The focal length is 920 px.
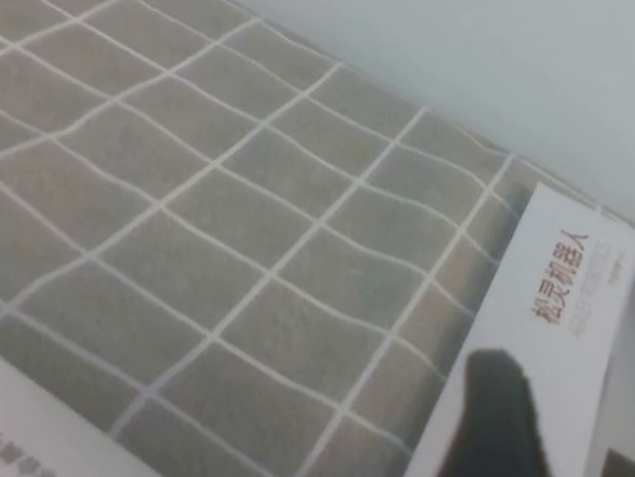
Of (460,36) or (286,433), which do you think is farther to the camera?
(460,36)

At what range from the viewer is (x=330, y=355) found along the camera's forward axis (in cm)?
29.8

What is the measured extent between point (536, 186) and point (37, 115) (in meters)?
0.21

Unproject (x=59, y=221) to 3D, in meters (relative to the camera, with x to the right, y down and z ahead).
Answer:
(-0.083, -0.005, 0.304)

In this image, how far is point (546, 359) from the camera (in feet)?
1.06

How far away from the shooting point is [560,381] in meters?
0.32

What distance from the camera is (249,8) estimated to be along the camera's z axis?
19.09 inches

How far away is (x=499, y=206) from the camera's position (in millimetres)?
394

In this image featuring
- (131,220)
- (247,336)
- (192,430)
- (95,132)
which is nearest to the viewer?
(192,430)

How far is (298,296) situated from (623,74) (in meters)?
0.20

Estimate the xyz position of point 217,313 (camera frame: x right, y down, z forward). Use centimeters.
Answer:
(-3.2, 2.4, 29.7)

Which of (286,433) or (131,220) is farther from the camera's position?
(131,220)

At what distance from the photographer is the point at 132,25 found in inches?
16.43

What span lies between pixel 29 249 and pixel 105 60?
0.12 metres

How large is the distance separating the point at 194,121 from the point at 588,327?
0.17 meters

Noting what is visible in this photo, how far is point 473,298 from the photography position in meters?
0.34

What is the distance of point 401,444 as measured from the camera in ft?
0.91

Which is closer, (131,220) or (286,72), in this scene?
(131,220)

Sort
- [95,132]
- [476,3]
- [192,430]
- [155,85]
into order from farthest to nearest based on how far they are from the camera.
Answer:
[476,3] > [155,85] > [95,132] > [192,430]

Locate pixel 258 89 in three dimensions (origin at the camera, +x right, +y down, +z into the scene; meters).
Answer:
(-0.026, -0.066, 0.410)

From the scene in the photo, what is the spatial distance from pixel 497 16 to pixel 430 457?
234mm

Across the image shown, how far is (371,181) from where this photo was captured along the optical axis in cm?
38.1

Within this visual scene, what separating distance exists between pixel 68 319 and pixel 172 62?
0.540ft
